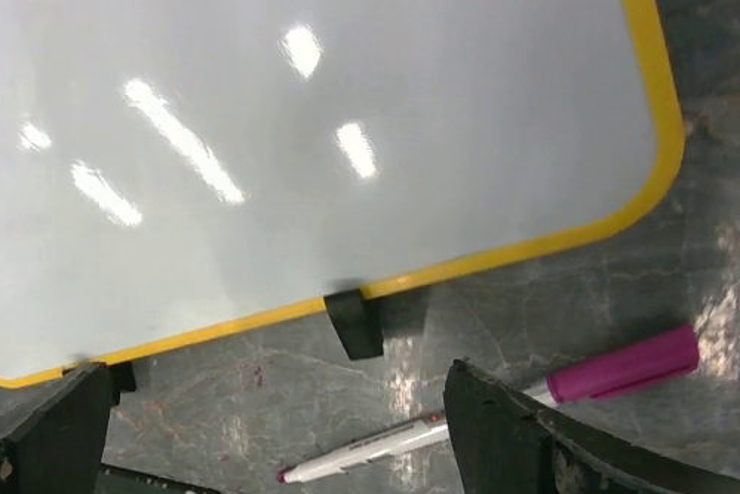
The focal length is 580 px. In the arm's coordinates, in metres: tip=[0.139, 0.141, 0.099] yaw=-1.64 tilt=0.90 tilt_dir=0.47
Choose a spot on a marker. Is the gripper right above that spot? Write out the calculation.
Marker: pixel (666, 356)
Going straight down, the gripper lands at: (380, 337)
Offset right in the image: about 0.086 m
Offset up in the image: about -0.001 m
Image right, in the arm's axes = (cos(yaw), sin(yaw)) = (cos(-1.64), sin(-1.64)) = (-0.069, -0.998)
Image up, in the arm's axes = (-sin(yaw), cos(yaw)) = (0.998, -0.069)
Move = offset right * image right + offset up * image up = 0.086 * (-0.069, -0.998) + (-0.001) * (0.998, -0.069) = (-0.007, -0.086) m
Goal = tip + move = (0.139, 0.141) + (-0.007, -0.086) = (0.132, 0.055) m
Length of the move = sqrt((-0.007)^2 + (-0.086)^2) = 0.086 m
Lined up (within 0.02 m)? 0.086 >= 0.02, so no
